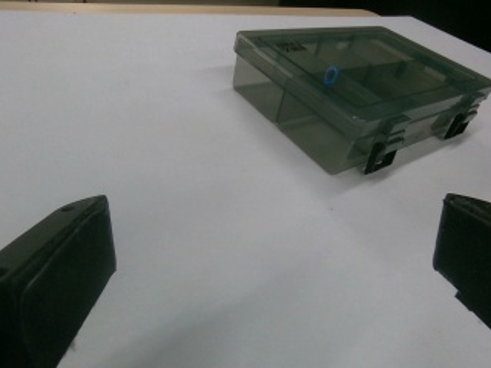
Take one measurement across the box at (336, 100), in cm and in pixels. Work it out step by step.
True size ≈ 20.1 cm
Edge pixels: (252, 103), (487, 95)
Size in pixels = √((487 - 252)² + (103 - 95)²) = 235 px
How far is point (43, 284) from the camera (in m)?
0.06
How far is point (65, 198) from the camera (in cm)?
17.4
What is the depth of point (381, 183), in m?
0.23
